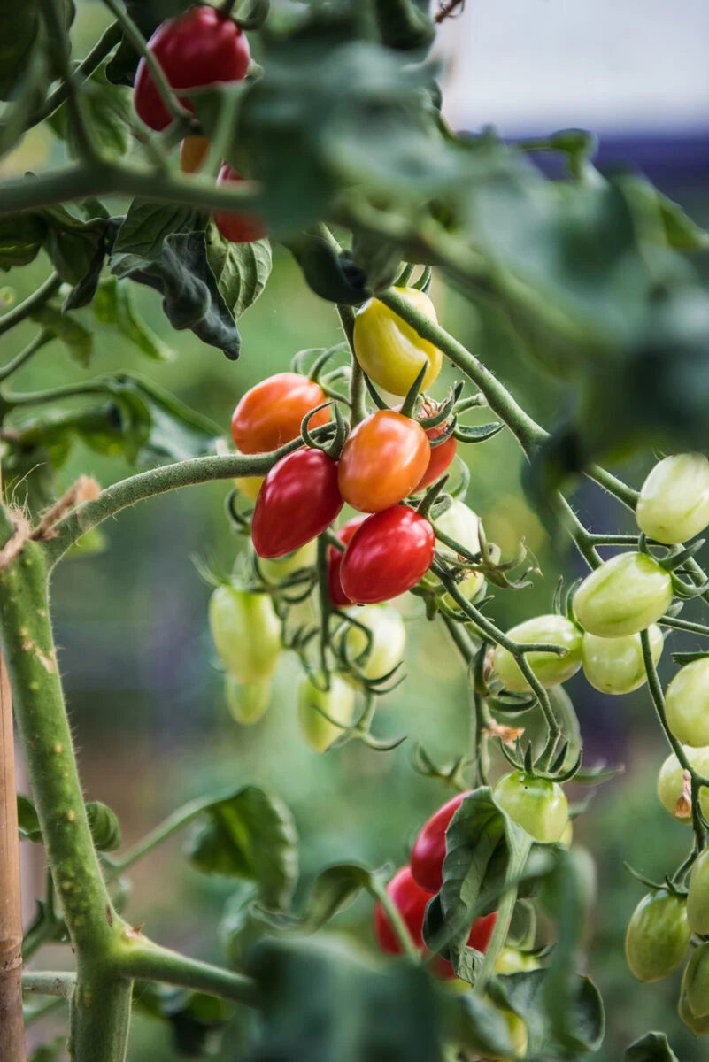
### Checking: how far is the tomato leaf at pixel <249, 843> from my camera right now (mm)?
608 mm from the camera.

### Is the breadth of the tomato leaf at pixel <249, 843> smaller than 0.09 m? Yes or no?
yes

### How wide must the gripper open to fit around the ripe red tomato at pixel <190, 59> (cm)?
Roughly 2 cm.

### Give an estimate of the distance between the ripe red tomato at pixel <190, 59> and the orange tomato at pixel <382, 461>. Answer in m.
Roughly 0.13 m.

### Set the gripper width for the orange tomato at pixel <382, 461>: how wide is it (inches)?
Close to 1 in.

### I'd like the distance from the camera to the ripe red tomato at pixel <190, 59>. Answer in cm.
It's roughly 40 cm from the lens.

